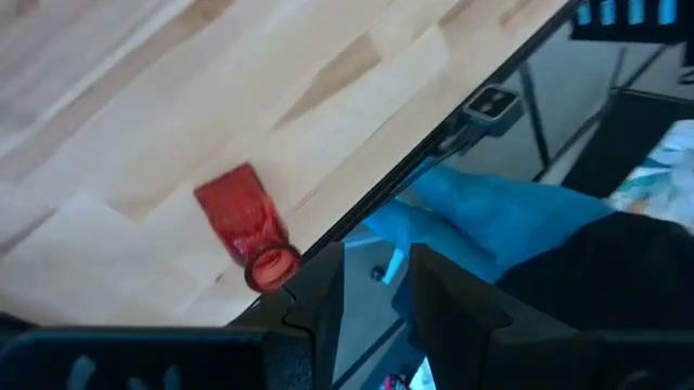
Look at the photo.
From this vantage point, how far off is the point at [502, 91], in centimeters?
I'd estimate 37 cm.
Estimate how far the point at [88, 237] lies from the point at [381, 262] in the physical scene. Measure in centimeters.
My estimate is 136 cm.
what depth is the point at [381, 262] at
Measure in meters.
Somewhere near 1.55 m.
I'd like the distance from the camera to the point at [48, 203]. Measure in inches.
Around 9 in.
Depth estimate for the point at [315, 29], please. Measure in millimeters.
That's 282 mm.
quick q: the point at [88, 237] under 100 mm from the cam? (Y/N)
N
